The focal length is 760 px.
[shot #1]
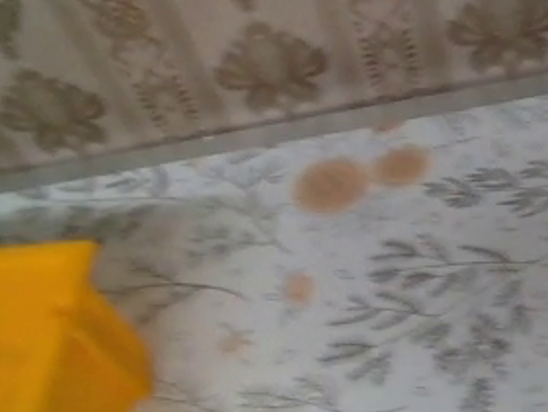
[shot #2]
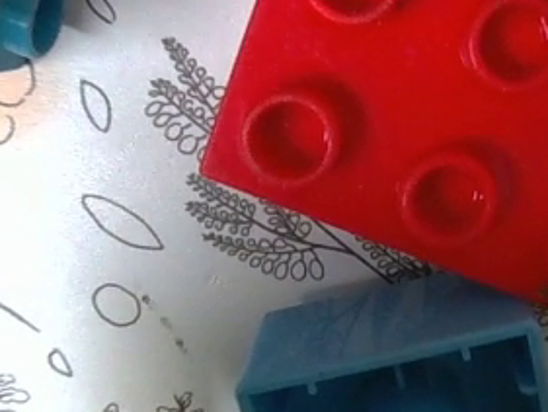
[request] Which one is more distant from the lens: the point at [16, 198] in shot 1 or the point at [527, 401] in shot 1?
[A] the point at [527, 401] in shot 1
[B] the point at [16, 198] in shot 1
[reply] [B]
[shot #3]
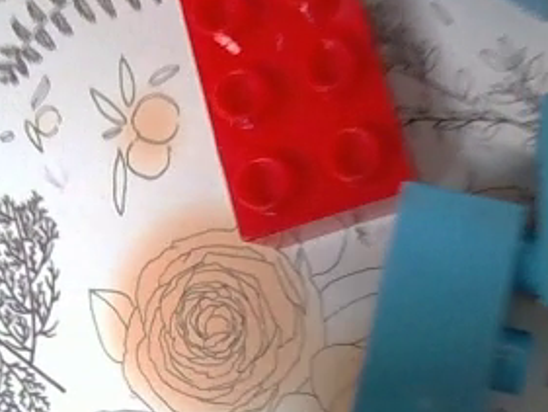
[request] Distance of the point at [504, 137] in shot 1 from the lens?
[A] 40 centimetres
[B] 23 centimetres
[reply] [A]
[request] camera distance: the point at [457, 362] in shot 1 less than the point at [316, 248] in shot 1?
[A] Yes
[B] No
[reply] [A]
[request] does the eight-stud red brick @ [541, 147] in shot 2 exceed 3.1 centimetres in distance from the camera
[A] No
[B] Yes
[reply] [B]
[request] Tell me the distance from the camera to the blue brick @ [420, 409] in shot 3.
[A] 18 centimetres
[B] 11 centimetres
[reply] [B]
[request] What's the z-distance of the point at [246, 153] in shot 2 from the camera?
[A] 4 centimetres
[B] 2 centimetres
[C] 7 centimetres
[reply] [C]
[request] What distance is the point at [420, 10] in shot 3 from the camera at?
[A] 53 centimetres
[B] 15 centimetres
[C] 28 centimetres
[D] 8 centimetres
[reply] [B]
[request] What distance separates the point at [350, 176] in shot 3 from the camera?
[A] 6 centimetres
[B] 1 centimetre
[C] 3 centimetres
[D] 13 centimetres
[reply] [D]
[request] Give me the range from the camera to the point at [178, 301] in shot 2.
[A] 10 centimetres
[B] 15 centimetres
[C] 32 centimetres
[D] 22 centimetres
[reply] [A]
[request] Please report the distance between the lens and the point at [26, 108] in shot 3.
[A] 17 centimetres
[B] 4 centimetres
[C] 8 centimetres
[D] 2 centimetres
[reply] [A]
